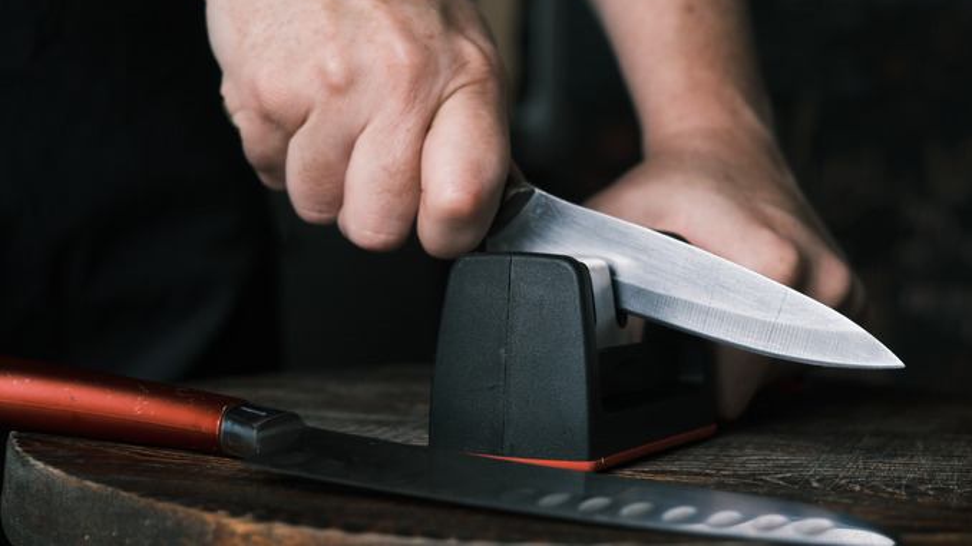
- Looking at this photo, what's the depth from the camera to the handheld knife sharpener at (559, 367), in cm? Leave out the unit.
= 44.2
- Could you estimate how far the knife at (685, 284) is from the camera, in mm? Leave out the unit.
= 465
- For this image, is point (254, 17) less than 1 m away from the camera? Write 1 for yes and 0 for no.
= 1
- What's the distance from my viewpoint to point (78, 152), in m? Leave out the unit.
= 0.649
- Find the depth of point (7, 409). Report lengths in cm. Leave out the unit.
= 45.5
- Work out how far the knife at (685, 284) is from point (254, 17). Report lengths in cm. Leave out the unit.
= 16.1
